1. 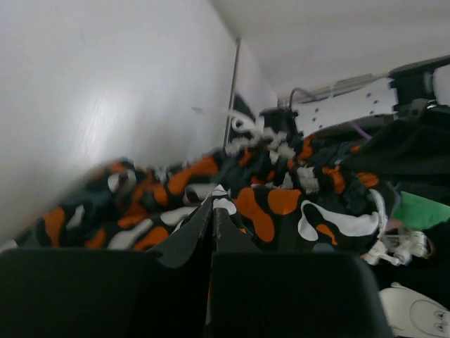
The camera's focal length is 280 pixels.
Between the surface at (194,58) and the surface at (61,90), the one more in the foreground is the surface at (61,90).
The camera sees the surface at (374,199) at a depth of 20.1 cm.
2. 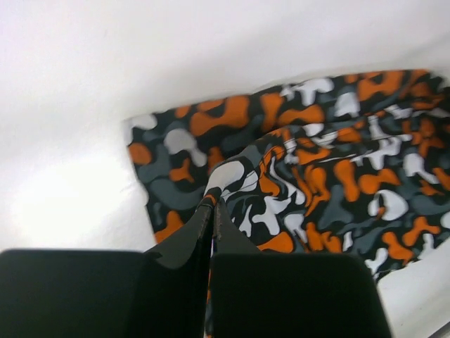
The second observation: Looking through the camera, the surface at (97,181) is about 29.1 cm away.
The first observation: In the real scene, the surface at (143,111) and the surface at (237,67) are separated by 37.4 cm, point to point.
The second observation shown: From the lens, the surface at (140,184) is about 30.1 cm away.
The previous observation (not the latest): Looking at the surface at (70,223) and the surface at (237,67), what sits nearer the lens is the surface at (70,223).
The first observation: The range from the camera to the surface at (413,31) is 69.0 cm.
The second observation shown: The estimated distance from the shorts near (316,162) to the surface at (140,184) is 20.3 cm.
